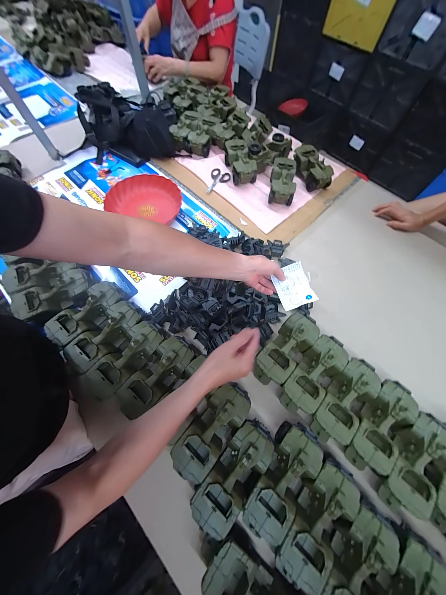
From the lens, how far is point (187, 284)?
0.562 meters

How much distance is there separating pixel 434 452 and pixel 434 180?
1.934 m

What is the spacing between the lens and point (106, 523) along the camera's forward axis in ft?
2.459

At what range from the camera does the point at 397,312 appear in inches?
22.00

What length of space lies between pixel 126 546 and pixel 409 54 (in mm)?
2793

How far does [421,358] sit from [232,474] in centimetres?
52.8

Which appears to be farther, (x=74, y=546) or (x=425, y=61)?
(x=425, y=61)

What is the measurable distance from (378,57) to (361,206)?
1.496 meters

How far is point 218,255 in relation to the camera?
1.193 feet

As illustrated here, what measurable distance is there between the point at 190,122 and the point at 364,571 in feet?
4.169

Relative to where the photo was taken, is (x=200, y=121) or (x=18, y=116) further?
(x=18, y=116)

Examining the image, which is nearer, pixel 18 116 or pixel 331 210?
pixel 331 210

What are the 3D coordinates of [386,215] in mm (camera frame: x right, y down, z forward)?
(559, -280, 712)

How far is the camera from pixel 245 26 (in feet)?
3.830

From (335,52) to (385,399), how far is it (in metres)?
2.331

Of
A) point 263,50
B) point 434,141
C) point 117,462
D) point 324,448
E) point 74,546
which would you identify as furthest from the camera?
point 434,141

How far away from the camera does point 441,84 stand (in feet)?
4.057

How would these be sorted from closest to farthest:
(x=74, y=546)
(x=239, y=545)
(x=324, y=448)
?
(x=239, y=545) < (x=324, y=448) < (x=74, y=546)

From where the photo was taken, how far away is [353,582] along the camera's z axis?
1.059 ft

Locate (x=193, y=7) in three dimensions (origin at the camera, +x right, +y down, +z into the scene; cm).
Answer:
(-13.5, -131.2, 94.3)

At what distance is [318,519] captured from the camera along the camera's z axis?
1.165ft

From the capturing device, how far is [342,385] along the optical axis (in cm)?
47.3

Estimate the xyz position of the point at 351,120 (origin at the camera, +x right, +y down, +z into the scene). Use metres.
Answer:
(0.987, -1.363, 1.604)
